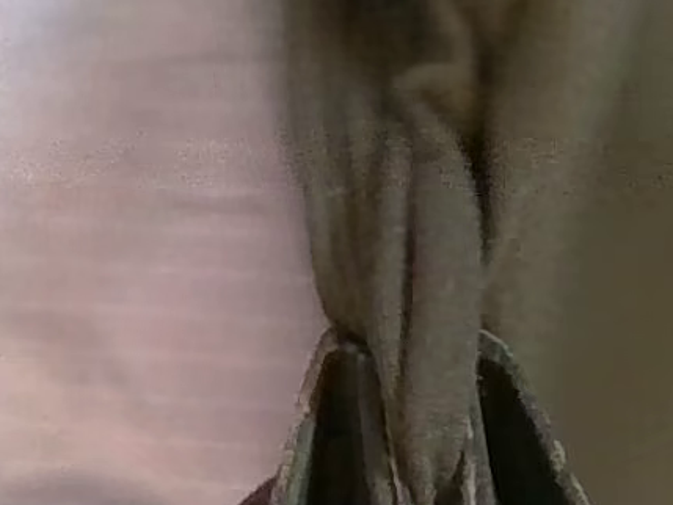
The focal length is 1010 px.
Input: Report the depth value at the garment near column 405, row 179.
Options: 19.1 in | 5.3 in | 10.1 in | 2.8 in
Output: 5.3 in
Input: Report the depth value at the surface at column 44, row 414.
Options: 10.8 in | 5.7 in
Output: 5.7 in
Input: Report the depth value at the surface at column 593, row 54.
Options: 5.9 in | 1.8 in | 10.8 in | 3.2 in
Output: 5.9 in
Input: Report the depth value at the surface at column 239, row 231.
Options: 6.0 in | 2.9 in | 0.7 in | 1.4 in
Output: 6.0 in
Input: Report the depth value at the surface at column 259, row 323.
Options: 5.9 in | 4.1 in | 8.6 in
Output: 5.9 in
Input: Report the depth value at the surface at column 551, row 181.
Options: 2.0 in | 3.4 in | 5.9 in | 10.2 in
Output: 5.9 in
